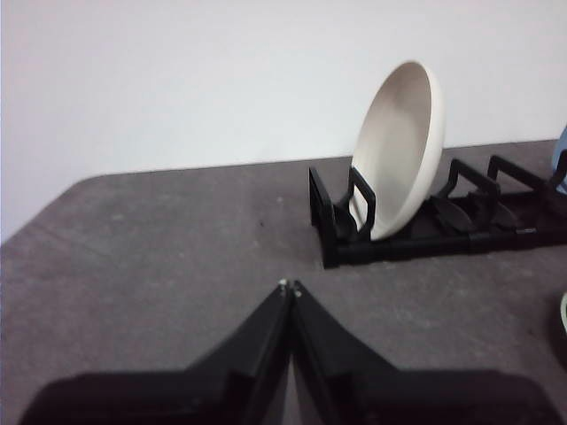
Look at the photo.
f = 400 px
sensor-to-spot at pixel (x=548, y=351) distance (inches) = 12
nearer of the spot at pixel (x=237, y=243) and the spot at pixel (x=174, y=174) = spot at pixel (x=237, y=243)
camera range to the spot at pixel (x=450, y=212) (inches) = 20
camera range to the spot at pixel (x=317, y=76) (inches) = 29
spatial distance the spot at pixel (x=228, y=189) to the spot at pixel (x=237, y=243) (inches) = 8
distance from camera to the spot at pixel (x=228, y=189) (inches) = 27
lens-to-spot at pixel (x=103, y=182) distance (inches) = 29
